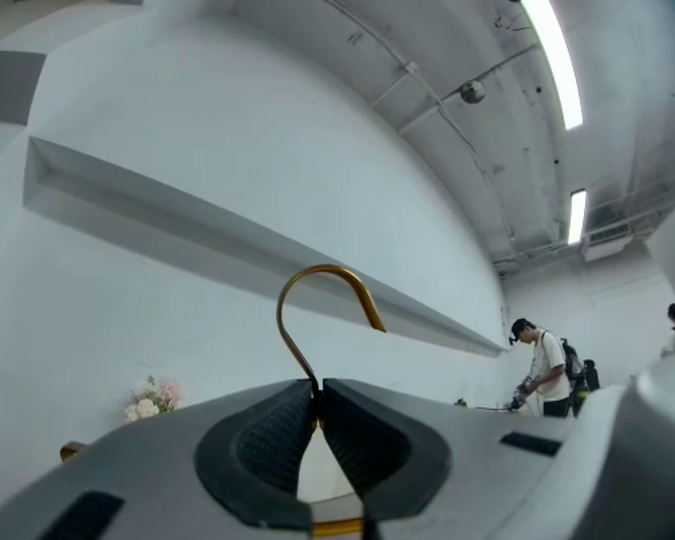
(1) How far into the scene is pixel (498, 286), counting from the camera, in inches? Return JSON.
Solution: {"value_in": 129.7}
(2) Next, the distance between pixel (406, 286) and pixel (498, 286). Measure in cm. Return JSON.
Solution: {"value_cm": 357.7}
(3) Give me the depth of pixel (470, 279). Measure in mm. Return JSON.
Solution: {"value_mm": 1843}
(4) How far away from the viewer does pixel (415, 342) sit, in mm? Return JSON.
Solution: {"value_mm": 1178}
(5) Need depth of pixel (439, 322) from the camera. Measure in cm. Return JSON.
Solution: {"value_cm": 135.0}
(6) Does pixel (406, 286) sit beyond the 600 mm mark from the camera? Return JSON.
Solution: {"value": true}
